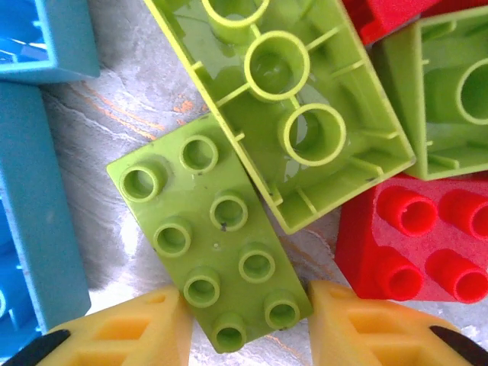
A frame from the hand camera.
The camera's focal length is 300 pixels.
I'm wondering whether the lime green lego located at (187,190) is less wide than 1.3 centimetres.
No
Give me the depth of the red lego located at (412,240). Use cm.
About 7.0 centimetres
